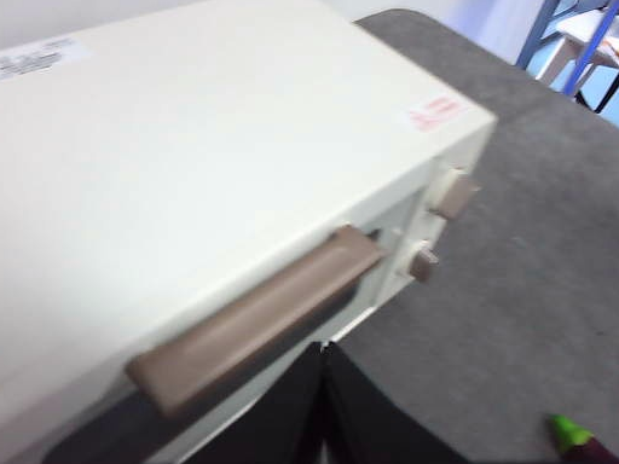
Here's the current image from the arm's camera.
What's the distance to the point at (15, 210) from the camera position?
It's roughly 9.6 in from the lens.

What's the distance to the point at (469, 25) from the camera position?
It's roughly 47.5 in from the lens.

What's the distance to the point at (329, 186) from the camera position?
It's roughly 11.3 in from the lens.

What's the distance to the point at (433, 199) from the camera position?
It's roughly 14.7 in from the lens.

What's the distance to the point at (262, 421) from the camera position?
It's roughly 3.6 in from the lens.

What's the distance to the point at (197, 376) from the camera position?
It's roughly 8.6 in from the lens.

